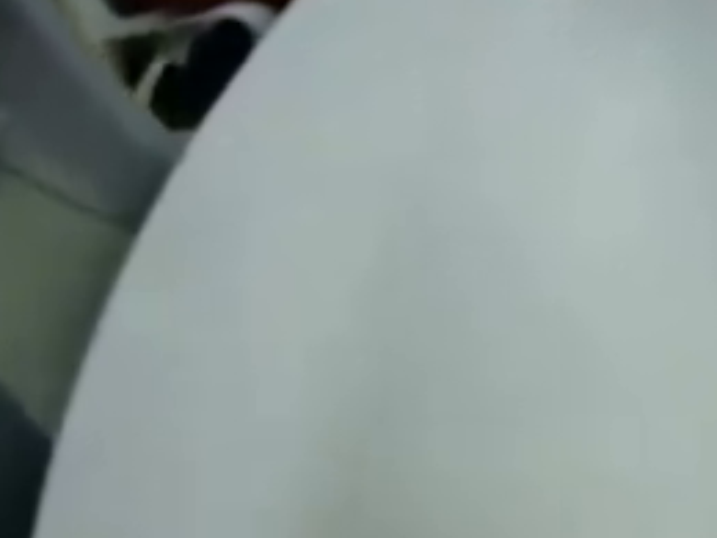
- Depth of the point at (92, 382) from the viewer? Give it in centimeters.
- 22.4 cm.
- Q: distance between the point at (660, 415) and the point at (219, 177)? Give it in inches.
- 8.6 in.
